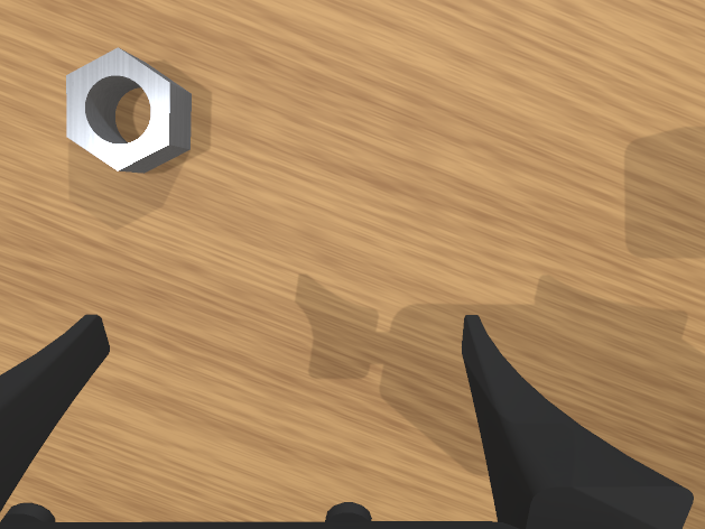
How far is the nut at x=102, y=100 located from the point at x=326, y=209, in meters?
0.080 meters.

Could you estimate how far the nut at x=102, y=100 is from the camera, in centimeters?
16.8 centimeters.

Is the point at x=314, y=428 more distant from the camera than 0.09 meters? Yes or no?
Yes.

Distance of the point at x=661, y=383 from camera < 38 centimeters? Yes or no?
Yes.

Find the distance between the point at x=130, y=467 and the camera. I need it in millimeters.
195 millimeters.

